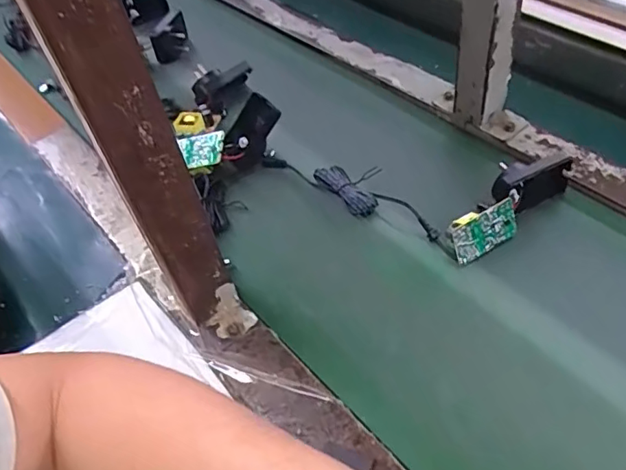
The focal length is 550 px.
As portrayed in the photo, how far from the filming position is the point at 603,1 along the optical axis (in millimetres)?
610

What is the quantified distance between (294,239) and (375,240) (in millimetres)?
74

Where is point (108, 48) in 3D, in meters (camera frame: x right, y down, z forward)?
(-0.115, -0.105, 0.318)

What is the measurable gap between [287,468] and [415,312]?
0.671 feet

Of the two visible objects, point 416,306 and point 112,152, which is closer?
point 112,152

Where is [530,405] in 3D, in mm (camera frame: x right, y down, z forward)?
(150, 117, 368)

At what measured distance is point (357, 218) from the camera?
1.660 feet

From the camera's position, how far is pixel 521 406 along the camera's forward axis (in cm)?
37.0

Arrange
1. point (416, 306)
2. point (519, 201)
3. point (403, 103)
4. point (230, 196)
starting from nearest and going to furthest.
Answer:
point (416, 306), point (519, 201), point (230, 196), point (403, 103)

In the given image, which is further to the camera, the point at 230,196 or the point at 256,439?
the point at 230,196

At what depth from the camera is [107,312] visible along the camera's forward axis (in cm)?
46.3

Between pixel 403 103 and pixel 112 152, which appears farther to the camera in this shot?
pixel 403 103

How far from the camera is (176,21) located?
73.6 cm

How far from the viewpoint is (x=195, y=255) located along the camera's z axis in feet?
1.304

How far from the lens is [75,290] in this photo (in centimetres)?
49.0

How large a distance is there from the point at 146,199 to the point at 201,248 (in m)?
0.063

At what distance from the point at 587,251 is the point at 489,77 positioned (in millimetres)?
190

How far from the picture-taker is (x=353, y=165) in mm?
719

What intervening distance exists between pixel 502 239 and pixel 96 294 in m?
0.356

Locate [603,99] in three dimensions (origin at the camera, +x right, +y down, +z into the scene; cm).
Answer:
(32.8, -15.3, 60.3)

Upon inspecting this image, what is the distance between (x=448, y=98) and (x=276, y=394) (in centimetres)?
38.5

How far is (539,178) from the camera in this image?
1.562 feet

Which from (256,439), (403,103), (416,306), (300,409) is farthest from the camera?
(403,103)
